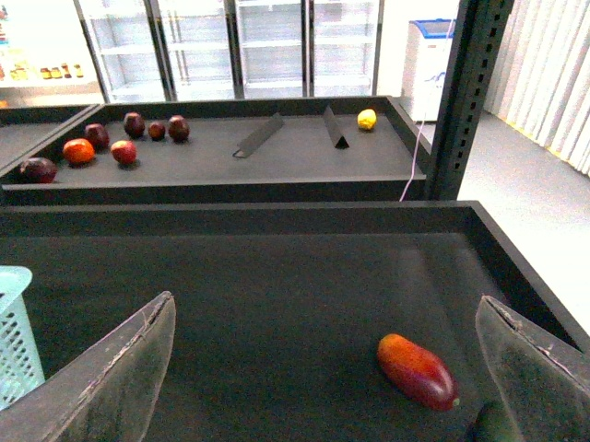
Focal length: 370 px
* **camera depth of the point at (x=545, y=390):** 7.6 centimeters
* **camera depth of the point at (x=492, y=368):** 9.1 centimeters
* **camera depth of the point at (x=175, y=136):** 126.0 centimeters
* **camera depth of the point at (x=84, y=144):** 112.7 centimeters
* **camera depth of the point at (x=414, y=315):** 61.8 centimeters
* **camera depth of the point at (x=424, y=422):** 46.0 centimeters
